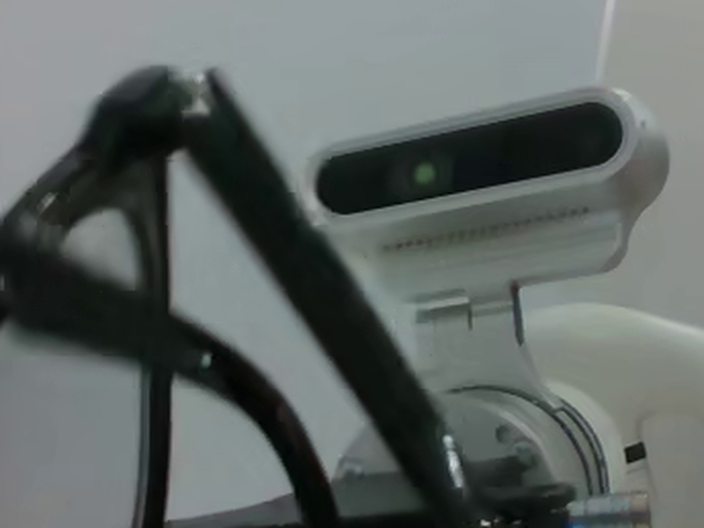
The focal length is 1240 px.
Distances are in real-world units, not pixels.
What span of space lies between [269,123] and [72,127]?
126 millimetres

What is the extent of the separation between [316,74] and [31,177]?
0.626 feet

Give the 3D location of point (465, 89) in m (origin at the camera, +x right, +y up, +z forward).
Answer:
(0.067, 0.102, 0.737)

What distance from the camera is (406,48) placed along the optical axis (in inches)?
29.32

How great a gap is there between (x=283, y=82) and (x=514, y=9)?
14.3 centimetres

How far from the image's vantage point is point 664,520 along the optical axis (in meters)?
1.81

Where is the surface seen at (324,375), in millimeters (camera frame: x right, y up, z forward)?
(-17, -67, 748)

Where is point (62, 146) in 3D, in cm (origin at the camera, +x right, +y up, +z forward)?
(-18.0, 7.3, 78.1)

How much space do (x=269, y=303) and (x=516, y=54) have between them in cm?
20.8

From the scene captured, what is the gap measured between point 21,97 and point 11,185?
0.06 metres

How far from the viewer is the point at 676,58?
183.6cm

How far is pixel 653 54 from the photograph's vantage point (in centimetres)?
183.6

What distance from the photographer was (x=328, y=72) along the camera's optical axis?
2.469 feet

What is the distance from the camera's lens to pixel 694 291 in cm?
181.9

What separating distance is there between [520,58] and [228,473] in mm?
303

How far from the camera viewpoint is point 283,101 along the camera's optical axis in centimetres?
75.7

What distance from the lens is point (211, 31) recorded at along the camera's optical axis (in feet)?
2.52

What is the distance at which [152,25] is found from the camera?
775 mm
